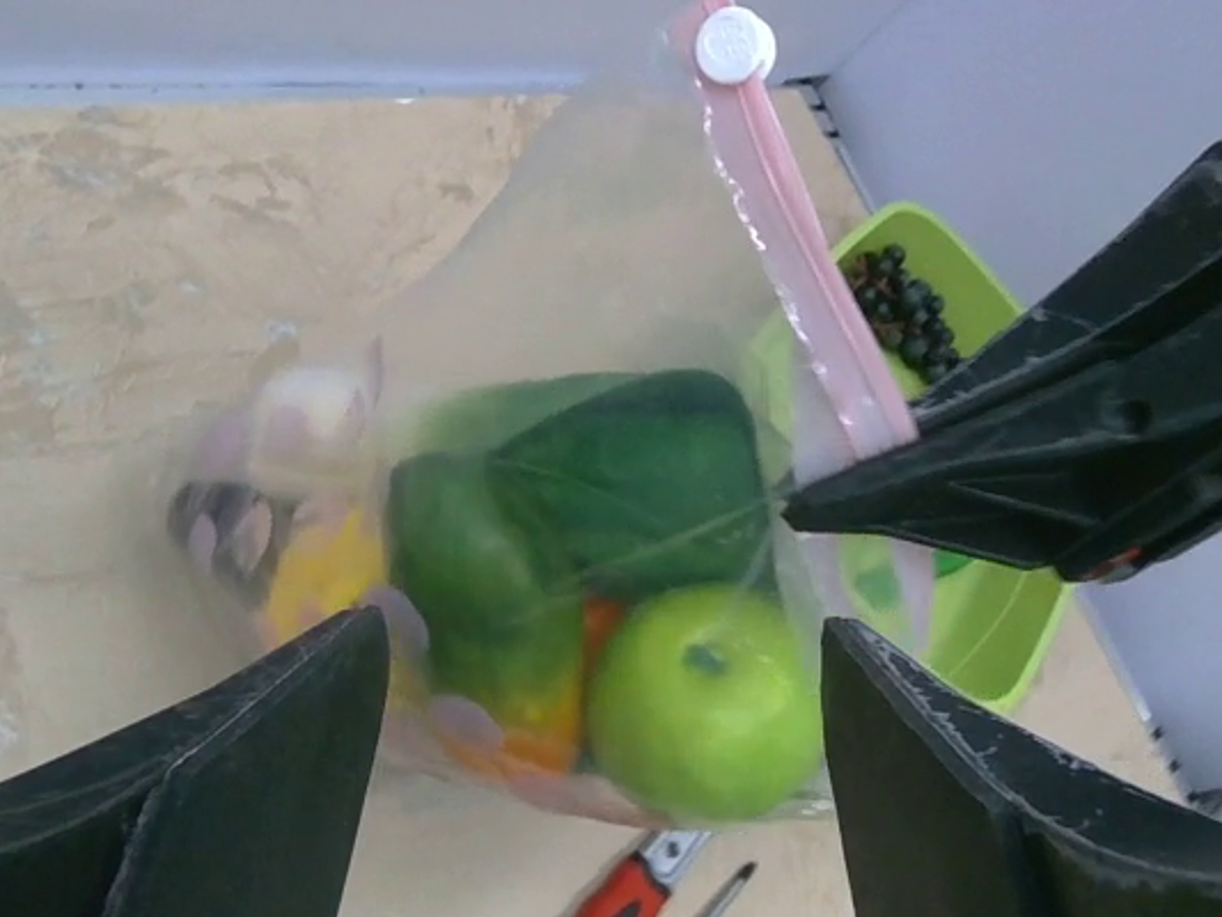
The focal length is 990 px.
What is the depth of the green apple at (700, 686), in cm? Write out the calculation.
Real size ~ 6.8 cm
Opposite edges: (696, 588), (707, 822)
Size in pixels = sqrt((707 - 696)**2 + (822 - 588)**2) = 234 px
Distance from the camera = focal length * real size / size in pixels = 990 * 6.8 / 234 = 28.8 cm
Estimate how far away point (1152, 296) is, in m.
0.222
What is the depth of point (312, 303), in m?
0.528
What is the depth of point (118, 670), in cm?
41.1
